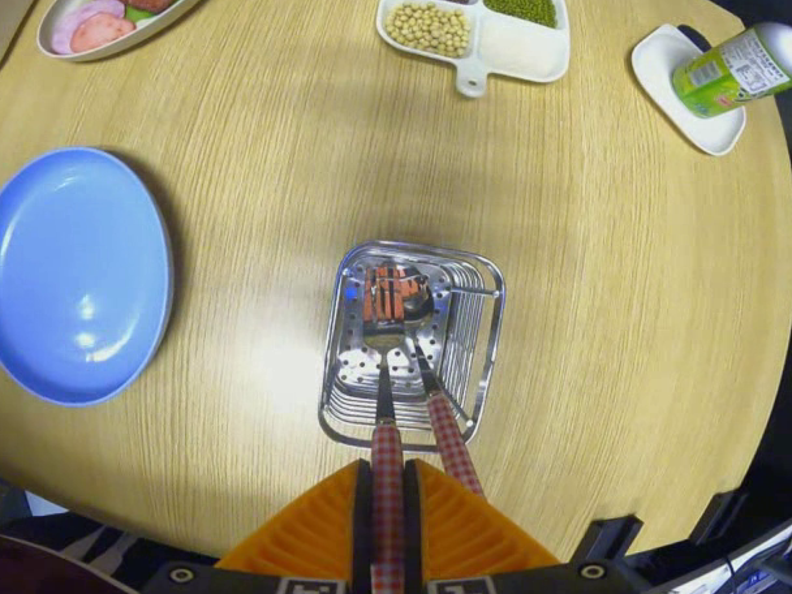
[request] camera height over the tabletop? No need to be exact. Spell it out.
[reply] two hundred seventy-four millimetres
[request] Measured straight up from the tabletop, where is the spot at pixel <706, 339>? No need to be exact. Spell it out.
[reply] zero millimetres
